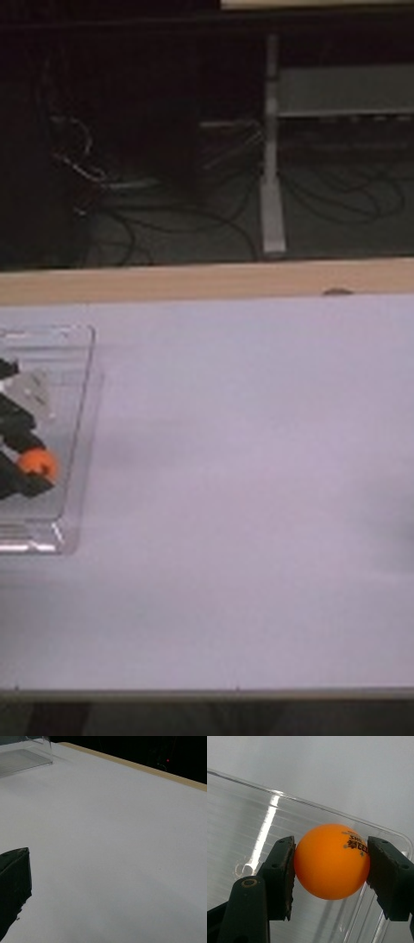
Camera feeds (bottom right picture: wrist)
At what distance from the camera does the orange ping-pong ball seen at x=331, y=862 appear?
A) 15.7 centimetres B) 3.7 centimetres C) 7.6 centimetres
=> C
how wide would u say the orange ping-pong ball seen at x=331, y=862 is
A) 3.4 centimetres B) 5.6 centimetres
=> A
